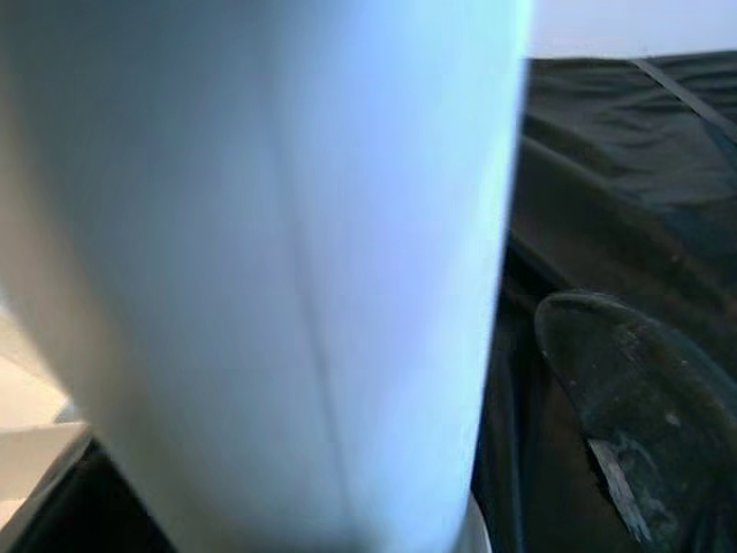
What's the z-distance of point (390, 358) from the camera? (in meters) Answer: The range from the camera to point (390, 358) is 0.065 m.
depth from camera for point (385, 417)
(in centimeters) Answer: Point (385, 417) appears at a camera distance of 6.4 cm.
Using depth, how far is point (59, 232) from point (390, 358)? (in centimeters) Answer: Going straight from point (59, 232) to point (390, 358) covers 4.7 cm.
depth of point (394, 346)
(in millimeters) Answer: Seen from the camera, point (394, 346) lies at a depth of 66 mm.
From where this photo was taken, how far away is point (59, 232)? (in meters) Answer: The z-distance from the camera to point (59, 232) is 0.060 m.
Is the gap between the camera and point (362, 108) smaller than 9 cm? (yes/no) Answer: yes
